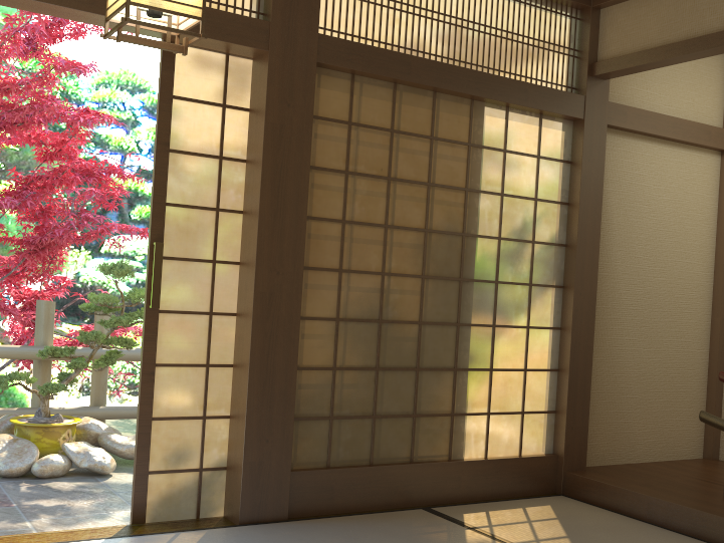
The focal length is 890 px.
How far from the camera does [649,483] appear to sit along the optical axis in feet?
16.4

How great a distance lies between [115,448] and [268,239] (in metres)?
2.34

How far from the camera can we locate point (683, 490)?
4.87m

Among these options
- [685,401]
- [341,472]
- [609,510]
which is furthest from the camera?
[685,401]

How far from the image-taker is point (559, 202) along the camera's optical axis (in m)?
5.28

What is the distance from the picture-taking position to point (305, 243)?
14.5 feet

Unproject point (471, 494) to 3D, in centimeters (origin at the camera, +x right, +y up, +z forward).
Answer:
(61, -124, 492)

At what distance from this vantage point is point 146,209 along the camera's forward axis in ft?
33.9

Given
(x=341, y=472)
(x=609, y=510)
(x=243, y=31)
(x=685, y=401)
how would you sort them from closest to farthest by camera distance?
1. (x=243, y=31)
2. (x=341, y=472)
3. (x=609, y=510)
4. (x=685, y=401)

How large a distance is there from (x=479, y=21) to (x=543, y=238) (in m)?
1.29

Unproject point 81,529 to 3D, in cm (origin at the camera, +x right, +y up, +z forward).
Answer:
(-124, -115, 398)

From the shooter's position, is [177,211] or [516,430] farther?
[516,430]

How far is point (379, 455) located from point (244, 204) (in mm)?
1484

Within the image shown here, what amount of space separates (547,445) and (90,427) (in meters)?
3.04

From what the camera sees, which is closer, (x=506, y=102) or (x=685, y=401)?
(x=506, y=102)

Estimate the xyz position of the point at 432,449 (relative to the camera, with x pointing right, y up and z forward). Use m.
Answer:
(0.38, -0.97, 4.84)

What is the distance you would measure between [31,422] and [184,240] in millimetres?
2262

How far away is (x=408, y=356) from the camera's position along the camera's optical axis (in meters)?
4.74

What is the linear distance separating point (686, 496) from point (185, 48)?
11.8 feet

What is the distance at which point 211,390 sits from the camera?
14.1 ft

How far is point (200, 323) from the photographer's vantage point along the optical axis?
4268 mm

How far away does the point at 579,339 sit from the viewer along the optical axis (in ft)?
17.3

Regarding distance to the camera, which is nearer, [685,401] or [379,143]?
[379,143]
